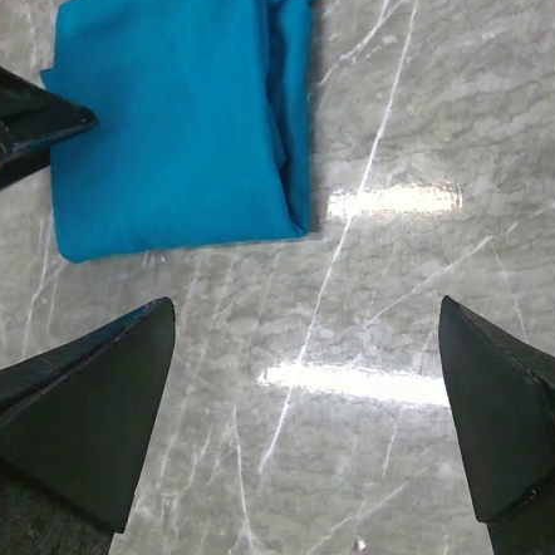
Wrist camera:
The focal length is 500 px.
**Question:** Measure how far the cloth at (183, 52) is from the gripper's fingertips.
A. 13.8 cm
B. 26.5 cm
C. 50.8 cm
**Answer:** B.

